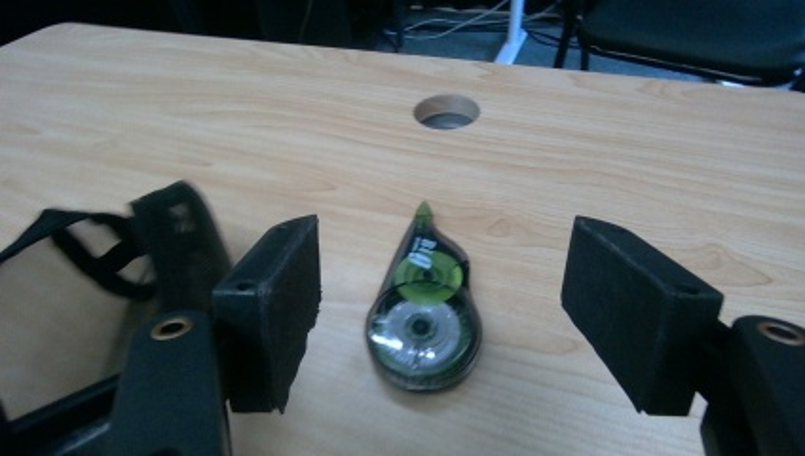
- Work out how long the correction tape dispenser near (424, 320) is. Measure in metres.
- about 0.068 m
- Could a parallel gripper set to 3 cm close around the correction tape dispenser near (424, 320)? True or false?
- false
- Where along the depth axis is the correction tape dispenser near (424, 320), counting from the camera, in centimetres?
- about 17.5 cm
